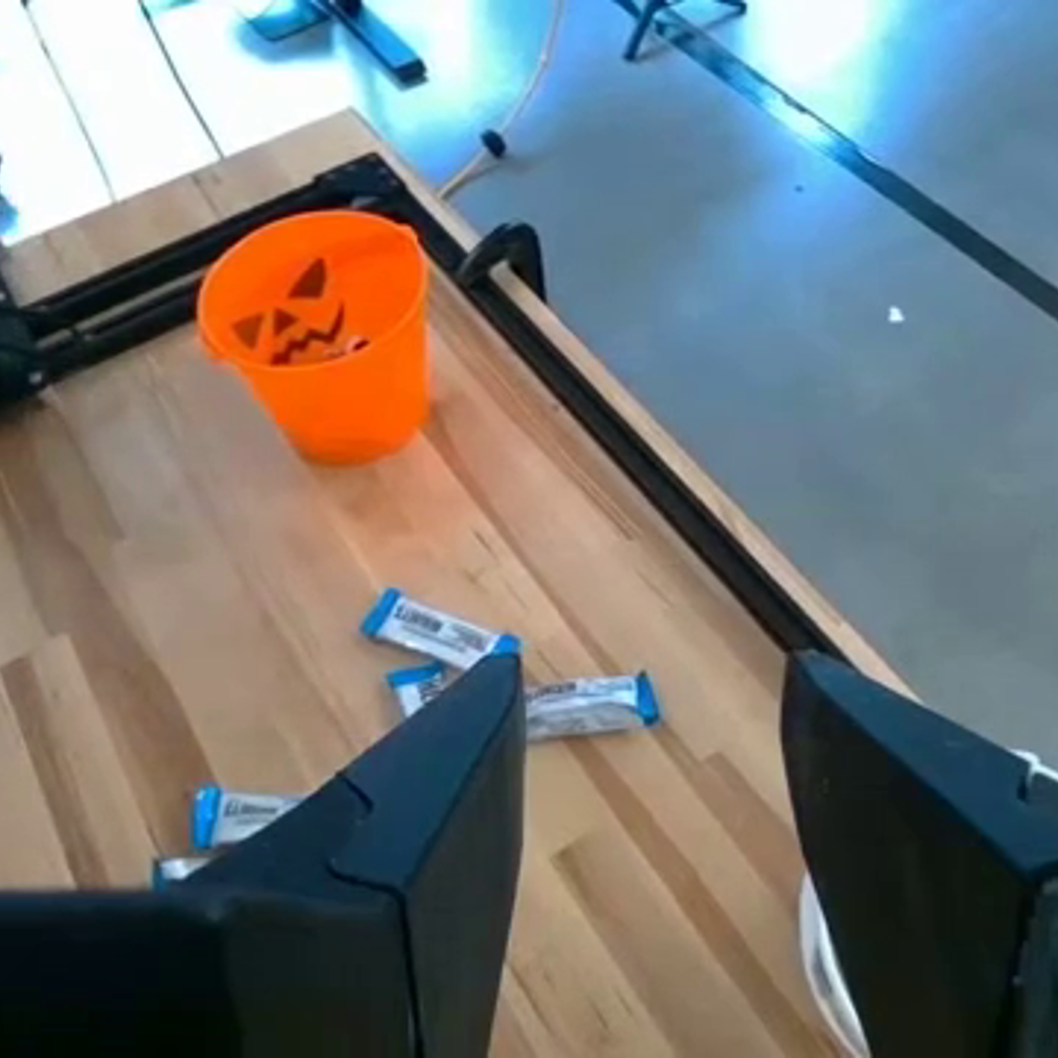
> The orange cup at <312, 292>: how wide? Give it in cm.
Approximately 13.9 centimeters.
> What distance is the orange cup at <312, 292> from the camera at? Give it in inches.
Estimated at 26.9 inches.
